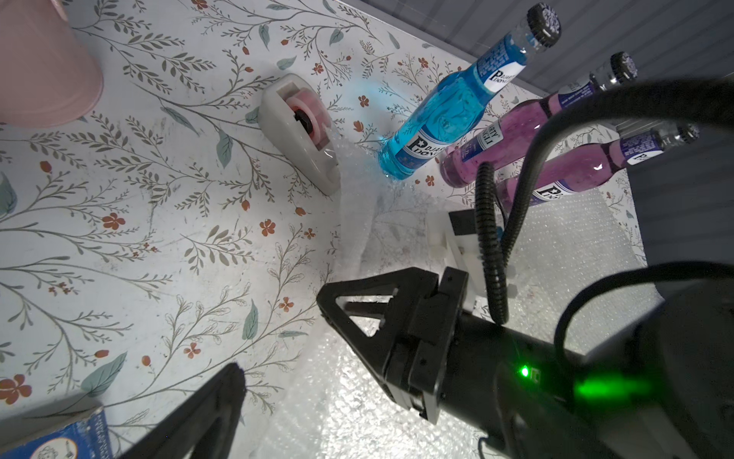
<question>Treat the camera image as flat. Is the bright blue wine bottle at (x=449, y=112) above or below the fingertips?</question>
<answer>above</answer>
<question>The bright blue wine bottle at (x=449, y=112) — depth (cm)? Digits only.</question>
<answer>23.8</answer>
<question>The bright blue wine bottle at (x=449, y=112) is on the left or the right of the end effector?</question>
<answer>right</answer>
